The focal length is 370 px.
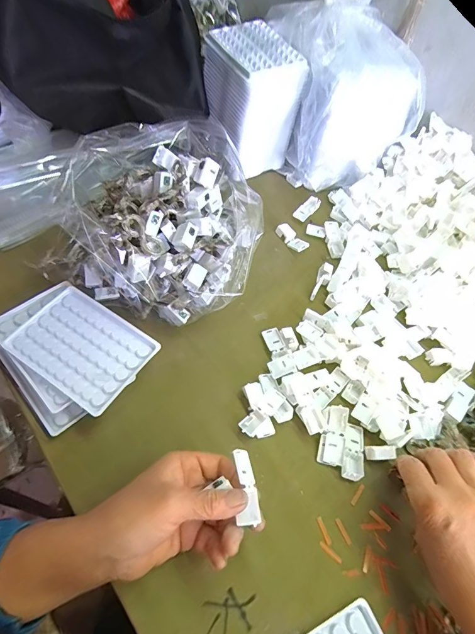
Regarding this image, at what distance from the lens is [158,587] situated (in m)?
0.29

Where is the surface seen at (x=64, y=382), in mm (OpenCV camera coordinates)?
(-167, 63, 351)

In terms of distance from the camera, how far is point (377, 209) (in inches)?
21.54

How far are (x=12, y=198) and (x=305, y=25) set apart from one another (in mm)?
455

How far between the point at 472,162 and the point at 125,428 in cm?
56.8

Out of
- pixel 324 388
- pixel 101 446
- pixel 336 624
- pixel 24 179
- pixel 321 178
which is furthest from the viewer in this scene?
pixel 321 178

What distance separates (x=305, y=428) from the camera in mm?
374

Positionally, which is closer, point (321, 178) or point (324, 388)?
point (324, 388)

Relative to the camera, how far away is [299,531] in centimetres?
32.9

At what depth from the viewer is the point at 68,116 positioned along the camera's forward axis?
55.1cm

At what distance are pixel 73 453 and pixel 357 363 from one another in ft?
1.00

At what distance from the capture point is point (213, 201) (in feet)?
1.35

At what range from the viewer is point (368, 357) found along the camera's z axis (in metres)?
0.42

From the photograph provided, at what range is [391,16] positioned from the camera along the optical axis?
1.737ft

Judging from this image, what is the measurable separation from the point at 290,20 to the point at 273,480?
0.58 meters

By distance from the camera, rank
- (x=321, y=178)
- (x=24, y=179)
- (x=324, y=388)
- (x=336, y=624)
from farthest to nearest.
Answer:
(x=321, y=178) → (x=24, y=179) → (x=324, y=388) → (x=336, y=624)

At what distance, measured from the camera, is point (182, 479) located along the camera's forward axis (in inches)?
11.60

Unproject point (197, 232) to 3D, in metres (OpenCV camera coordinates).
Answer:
(-0.040, -0.086, 0.373)

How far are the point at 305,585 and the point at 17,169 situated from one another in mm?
594

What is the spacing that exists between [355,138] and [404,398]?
36.7cm

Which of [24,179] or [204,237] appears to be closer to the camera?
[204,237]

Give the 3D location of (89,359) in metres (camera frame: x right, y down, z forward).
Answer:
(-0.149, 0.042, 0.367)
